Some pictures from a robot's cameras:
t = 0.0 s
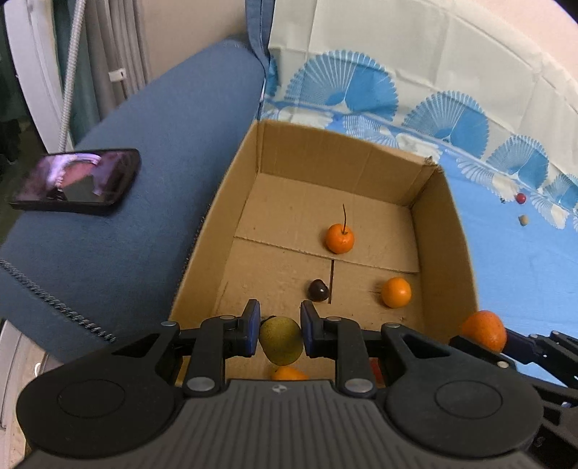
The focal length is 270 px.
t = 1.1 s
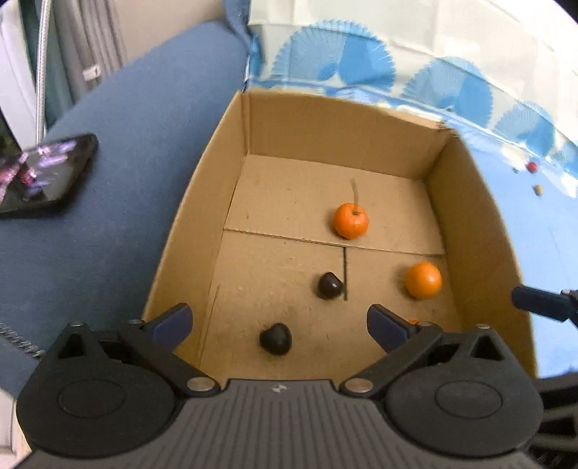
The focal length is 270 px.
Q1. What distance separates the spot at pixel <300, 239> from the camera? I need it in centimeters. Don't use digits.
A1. Twenty-nine centimetres

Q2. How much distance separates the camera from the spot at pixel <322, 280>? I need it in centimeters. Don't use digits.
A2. Twenty-five centimetres

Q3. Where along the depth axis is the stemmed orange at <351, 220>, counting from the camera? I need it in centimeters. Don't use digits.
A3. Twenty-seven centimetres

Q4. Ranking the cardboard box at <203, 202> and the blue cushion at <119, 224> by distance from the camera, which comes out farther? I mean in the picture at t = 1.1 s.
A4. The cardboard box

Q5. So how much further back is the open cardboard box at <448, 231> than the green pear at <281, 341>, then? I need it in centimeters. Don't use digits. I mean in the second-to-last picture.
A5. Eighteen centimetres

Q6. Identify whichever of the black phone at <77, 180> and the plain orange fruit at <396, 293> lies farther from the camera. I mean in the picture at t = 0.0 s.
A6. The plain orange fruit

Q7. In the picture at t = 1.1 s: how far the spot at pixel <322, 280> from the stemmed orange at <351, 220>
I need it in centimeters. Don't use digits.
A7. Seven centimetres

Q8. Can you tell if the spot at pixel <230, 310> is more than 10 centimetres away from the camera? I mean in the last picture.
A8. Yes

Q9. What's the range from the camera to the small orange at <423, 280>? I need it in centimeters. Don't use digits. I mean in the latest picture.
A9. Twenty-four centimetres

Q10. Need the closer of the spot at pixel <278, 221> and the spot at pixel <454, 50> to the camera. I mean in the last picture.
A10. The spot at pixel <278, 221>

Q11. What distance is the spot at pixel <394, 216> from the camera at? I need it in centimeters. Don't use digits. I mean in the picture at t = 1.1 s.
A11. Thirty-two centimetres

